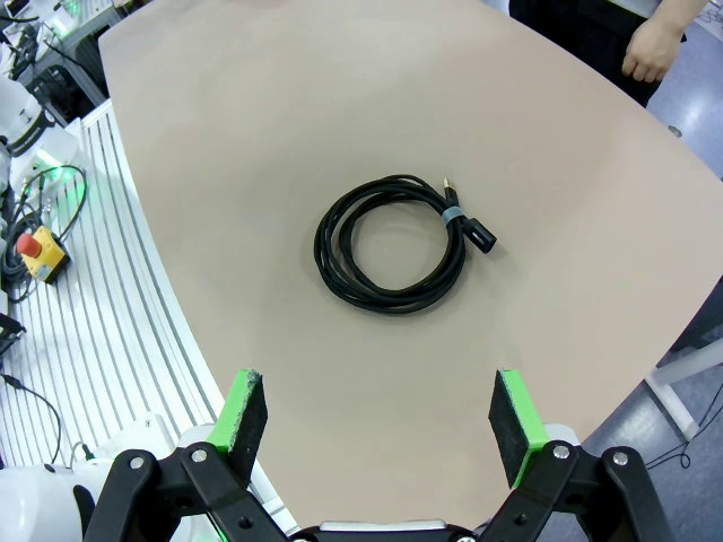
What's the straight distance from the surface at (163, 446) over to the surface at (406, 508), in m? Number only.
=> 0.345
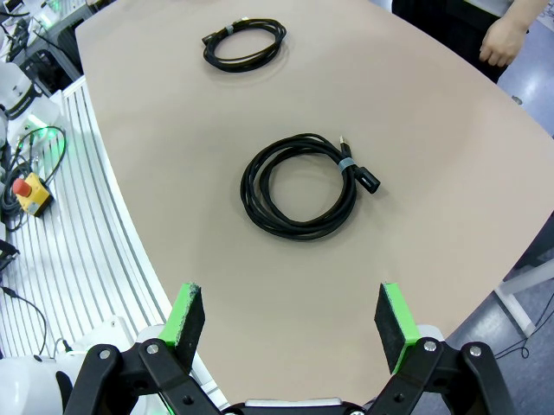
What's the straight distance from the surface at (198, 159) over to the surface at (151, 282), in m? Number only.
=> 0.245
